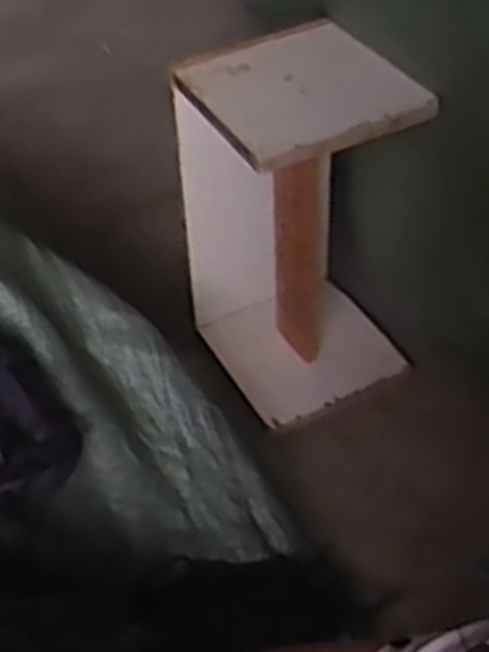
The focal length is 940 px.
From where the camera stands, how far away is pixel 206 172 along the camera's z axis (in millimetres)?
1145

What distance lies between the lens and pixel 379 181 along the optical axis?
1235mm

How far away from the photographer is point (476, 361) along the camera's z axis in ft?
3.607

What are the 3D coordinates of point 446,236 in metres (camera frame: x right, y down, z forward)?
(0.260, -0.117, 1.224)

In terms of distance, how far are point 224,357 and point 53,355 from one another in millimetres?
410

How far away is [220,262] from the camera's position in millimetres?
1265

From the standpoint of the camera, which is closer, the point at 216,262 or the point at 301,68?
the point at 301,68

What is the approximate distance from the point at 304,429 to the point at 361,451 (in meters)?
0.077

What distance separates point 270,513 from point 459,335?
308 mm

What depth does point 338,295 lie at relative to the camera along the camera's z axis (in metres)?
1.400

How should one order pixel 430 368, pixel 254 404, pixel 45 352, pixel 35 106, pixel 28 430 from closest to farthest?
pixel 28 430 → pixel 45 352 → pixel 430 368 → pixel 254 404 → pixel 35 106

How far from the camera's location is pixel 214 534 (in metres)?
1.025

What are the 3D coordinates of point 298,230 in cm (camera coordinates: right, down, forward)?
(6.7, -12.0, 117.9)

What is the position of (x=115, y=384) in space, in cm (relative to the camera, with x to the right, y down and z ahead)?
(-14.2, 6.3, 102.8)

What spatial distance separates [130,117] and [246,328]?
0.634 meters

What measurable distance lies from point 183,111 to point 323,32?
205 mm

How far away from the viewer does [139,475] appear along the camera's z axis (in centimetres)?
99.4

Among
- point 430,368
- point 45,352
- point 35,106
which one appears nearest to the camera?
point 45,352

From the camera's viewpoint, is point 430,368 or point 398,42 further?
point 430,368

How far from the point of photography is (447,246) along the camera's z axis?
1.236 metres

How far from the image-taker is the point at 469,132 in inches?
41.01

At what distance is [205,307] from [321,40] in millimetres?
413
